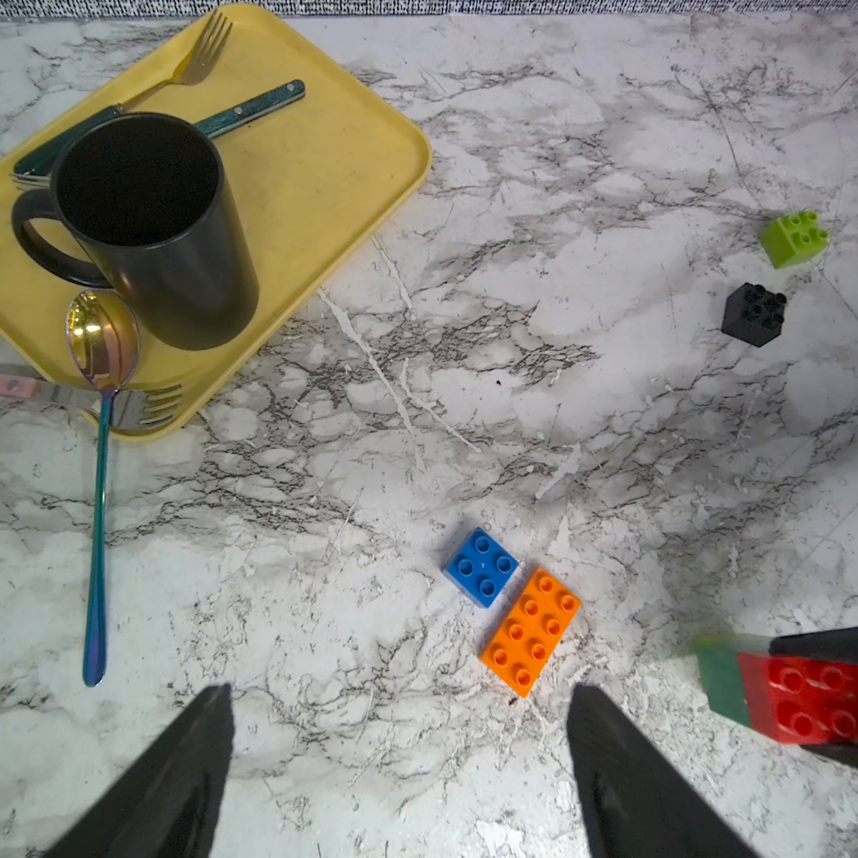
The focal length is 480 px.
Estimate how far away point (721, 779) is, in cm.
27.2
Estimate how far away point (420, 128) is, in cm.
35.8
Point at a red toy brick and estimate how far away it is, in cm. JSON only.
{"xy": [835, 698], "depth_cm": 19.8}
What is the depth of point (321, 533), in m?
0.288
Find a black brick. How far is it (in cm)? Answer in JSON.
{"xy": [753, 313], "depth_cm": 33.6}
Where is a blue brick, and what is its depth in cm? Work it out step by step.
Pixel: (480, 566)
Opposite edges: (460, 548), (503, 588)
Apparent size = sqrt((503 - 460)**2 + (588 - 548)**2) = 59 px
Actual size ~ 3.2 cm
Distance from the camera = focal length * actual size / apparent size = 480 * 3.2 / 59 = 26.0 cm
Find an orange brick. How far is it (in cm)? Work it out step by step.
Pixel: (531, 631)
Opposite edges: (501, 680), (561, 584)
Apparent size = sqrt((561 - 501)**2 + (680 - 584)**2) = 113 px
Actual size ~ 6.2 cm
Distance from the camera = focal length * actual size / apparent size = 480 * 6.2 / 113 = 26.3 cm
